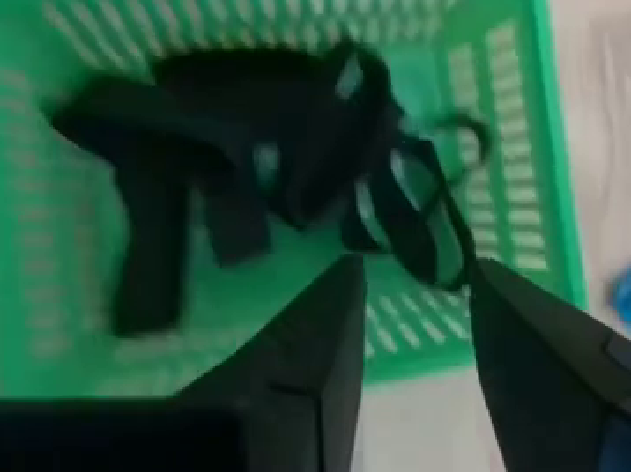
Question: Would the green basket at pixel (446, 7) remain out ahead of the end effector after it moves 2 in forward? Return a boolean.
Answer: true

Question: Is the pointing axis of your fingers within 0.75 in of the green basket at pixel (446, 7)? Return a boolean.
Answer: false

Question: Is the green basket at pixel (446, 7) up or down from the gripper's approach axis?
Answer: up

